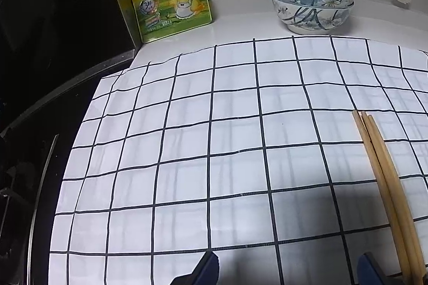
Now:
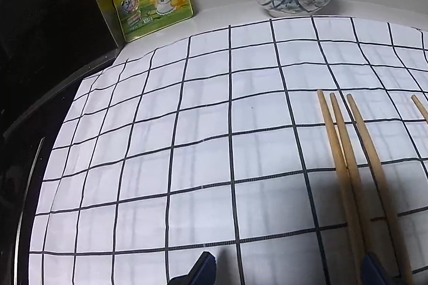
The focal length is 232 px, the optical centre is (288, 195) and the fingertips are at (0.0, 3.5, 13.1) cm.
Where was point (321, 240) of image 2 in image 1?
[345, 242]
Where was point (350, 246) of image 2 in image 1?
[369, 247]
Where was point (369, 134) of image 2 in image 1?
[383, 152]
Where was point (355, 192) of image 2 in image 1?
[372, 203]
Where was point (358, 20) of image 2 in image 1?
[372, 43]
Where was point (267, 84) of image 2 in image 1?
[293, 101]
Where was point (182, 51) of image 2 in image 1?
[208, 61]
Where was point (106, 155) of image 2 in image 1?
[136, 158]
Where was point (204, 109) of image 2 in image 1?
[237, 122]
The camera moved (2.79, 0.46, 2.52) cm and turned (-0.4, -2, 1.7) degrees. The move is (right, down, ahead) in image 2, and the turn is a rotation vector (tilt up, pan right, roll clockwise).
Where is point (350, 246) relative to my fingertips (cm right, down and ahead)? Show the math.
Match in image 1: (369, 247)
Lens distortion: too large to triangulate
Depth by eye ≈ 12.9 cm
Right of the camera ≈ 3.6 cm
Down from the camera ≈ 3.0 cm
Offset = (right, down, depth) − fingertips = (3.6, 3.0, 12.9) − (0.0, 3.5, 13.1) = (3.6, -0.5, -0.2) cm
Would closing now pinch that exact spot? maybe
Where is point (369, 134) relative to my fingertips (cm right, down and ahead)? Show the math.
Match in image 1: (383, 152)
Lens distortion: too large to triangulate
Depth by eye ≈ 16.3 cm
Right of the camera ≈ 6.2 cm
Down from the camera ≈ -4.6 cm
Offset = (right, down, depth) − fingertips = (6.2, -4.6, 16.3) − (0.0, 3.5, 13.1) = (6.2, -8.1, 3.2) cm
Would closing now pinch that exact spot? no
